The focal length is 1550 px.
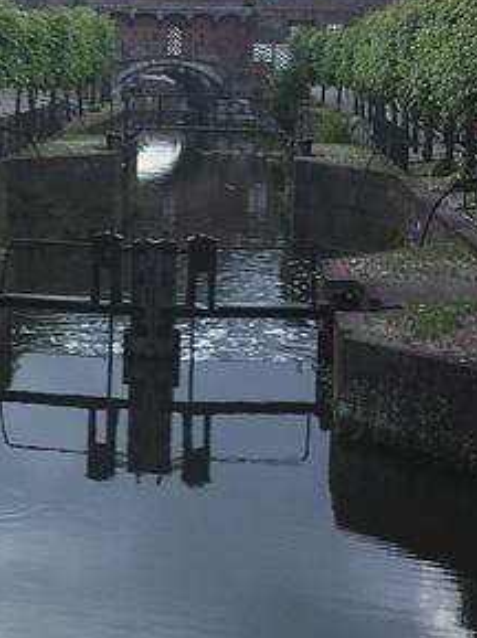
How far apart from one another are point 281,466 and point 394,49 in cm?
2422

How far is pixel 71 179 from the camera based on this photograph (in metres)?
41.5

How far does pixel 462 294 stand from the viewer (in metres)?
21.9

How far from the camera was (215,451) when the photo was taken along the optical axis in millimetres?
19409

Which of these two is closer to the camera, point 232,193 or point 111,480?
point 111,480

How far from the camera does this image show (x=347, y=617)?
45.1 feet

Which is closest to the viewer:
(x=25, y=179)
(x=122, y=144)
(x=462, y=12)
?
(x=462, y=12)

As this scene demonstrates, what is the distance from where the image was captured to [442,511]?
16.3 metres

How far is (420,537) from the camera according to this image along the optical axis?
625 inches

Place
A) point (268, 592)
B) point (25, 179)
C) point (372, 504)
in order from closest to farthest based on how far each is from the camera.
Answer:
1. point (268, 592)
2. point (372, 504)
3. point (25, 179)

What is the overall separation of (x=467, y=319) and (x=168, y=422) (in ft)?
13.5

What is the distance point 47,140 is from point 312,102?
102 feet

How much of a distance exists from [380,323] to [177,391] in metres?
3.64

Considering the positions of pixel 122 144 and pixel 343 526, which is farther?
pixel 122 144

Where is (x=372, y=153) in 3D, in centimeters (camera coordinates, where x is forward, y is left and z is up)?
(4518, -388, 482)

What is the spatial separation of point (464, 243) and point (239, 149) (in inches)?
1800

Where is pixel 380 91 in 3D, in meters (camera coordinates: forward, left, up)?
(44.21, -4.05, 6.48)

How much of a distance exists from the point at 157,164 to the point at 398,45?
25.4 meters

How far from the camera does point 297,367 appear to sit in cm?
2335

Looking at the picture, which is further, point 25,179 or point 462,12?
point 25,179

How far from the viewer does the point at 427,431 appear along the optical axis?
1723cm

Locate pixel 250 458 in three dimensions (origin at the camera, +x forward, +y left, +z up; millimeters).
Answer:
(19111, -144, -1701)

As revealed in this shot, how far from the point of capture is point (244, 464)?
1887cm
